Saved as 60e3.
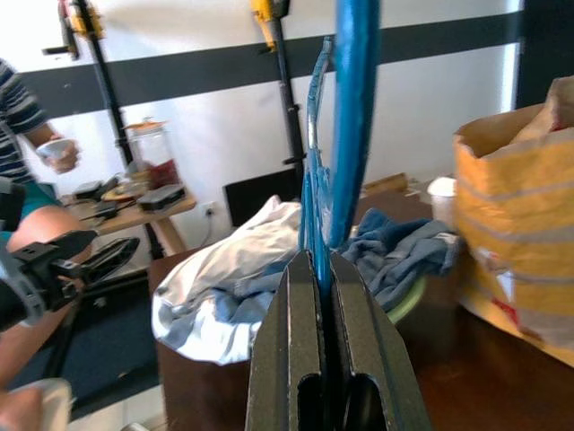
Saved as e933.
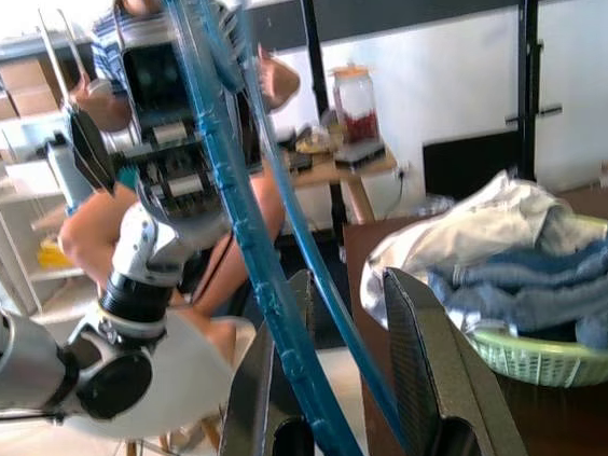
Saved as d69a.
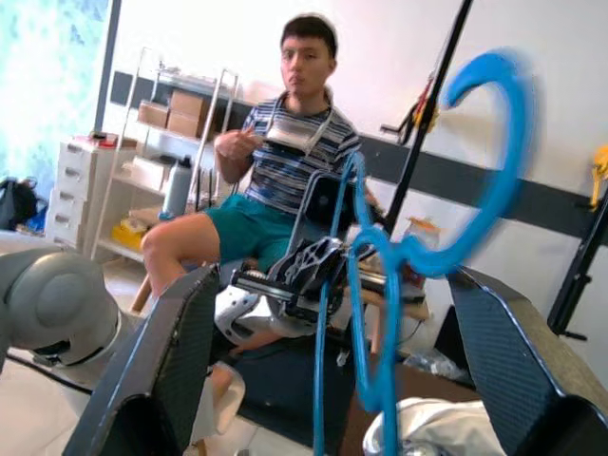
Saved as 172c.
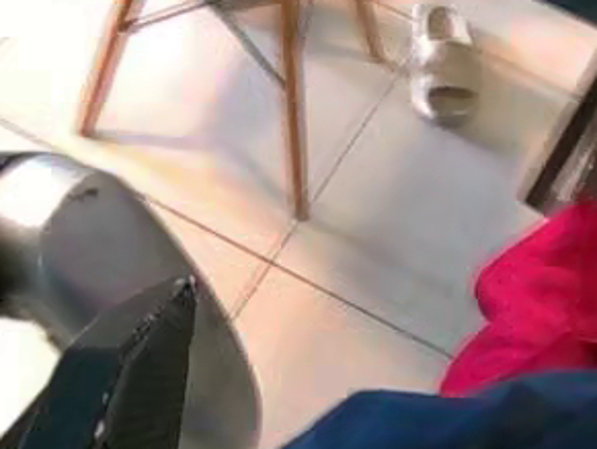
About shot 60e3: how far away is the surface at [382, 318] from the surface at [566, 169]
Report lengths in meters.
Approximately 0.264 metres

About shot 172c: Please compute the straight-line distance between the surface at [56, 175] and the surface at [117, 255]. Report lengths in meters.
Approximately 0.047 metres

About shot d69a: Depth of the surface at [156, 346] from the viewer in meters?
Approximately 0.071 metres

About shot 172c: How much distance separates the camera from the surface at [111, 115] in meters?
Approximately 1.266 metres

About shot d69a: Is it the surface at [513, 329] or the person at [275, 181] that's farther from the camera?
The person at [275, 181]

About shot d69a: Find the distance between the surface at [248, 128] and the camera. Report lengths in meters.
Approximately 1.376 metres

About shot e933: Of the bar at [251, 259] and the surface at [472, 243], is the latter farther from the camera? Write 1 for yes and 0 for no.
1

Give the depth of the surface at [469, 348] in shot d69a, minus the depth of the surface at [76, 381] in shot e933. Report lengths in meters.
-0.266 metres

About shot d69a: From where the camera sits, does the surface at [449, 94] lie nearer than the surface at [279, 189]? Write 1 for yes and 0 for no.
1

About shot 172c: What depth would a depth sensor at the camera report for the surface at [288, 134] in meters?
Approximately 1.081 metres

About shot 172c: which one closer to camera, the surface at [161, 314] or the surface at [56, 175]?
The surface at [161, 314]

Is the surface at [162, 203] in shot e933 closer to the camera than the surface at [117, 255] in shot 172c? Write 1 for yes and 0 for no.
1

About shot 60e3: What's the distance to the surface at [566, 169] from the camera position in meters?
Approximately 0.259 metres

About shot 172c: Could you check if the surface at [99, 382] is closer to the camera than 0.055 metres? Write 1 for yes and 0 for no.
0

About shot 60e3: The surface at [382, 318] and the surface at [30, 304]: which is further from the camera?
The surface at [30, 304]

